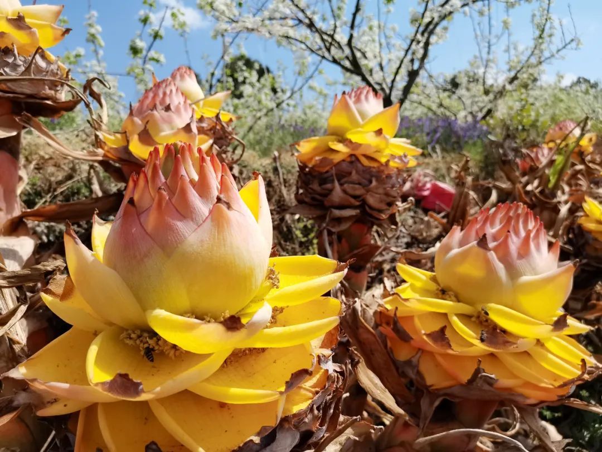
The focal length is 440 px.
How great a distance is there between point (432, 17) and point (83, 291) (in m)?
5.81

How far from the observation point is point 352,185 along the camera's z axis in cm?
117

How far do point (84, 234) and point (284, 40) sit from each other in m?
5.90

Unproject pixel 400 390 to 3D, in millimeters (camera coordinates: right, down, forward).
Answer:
(161, 265, 714)

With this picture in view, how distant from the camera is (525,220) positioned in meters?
0.75

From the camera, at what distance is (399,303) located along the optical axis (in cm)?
72

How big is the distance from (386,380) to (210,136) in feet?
2.02

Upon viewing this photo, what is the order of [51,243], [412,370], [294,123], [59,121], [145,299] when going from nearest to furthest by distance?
1. [145,299]
2. [412,370]
3. [51,243]
4. [59,121]
5. [294,123]

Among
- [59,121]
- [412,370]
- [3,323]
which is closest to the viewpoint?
[3,323]

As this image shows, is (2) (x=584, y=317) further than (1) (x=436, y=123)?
No

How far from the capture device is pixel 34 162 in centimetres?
126

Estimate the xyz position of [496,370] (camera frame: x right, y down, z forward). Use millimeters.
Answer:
(277, 204, 625)

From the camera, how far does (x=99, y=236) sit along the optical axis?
1.70ft

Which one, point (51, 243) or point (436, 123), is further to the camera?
point (436, 123)

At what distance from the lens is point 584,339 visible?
1287 mm

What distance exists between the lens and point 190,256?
408 millimetres

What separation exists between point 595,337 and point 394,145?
2.44ft

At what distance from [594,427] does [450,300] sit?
65 cm

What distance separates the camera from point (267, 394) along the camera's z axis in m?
0.38

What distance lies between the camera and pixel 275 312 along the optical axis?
18.9 inches

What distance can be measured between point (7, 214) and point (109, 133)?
255 millimetres

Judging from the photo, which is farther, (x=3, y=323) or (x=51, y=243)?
(x=51, y=243)

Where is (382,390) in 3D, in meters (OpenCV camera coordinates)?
(0.12, 0.24, 0.64)
